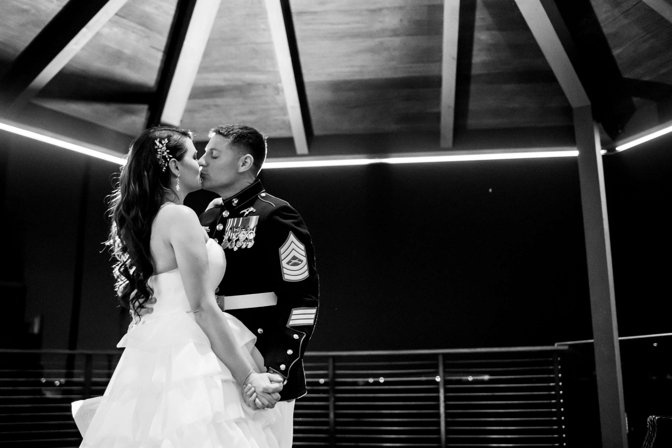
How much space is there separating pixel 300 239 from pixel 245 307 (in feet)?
0.99

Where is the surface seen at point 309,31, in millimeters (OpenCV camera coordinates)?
(-218, -1565, 4883)

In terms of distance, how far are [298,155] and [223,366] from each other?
4354 mm

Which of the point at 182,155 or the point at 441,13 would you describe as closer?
the point at 182,155

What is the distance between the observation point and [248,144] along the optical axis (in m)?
2.34

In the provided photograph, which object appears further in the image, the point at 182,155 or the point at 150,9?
the point at 150,9

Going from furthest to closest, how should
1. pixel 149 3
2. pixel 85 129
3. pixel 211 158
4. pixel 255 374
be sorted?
pixel 85 129
pixel 149 3
pixel 211 158
pixel 255 374

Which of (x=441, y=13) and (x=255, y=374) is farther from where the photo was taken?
(x=441, y=13)

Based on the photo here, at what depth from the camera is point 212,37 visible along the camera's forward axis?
16.3ft

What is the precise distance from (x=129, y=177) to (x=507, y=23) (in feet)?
12.2

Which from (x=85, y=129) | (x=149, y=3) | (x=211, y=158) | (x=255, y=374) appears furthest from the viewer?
(x=85, y=129)

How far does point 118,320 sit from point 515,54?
4670 mm

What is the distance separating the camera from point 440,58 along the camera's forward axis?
512cm

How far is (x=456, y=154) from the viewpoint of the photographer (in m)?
5.88

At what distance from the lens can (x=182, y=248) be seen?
5.71 feet

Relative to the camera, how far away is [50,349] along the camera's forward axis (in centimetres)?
530

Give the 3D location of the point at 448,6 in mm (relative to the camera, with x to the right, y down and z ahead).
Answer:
(814, -1574, 4332)

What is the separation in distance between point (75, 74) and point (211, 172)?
326cm

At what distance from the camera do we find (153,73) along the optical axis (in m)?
5.19

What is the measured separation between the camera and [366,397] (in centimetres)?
679

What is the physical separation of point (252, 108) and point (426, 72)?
64.7 inches

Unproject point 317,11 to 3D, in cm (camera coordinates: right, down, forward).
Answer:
(-14, -167, 470)

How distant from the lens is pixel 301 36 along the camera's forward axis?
4938 mm
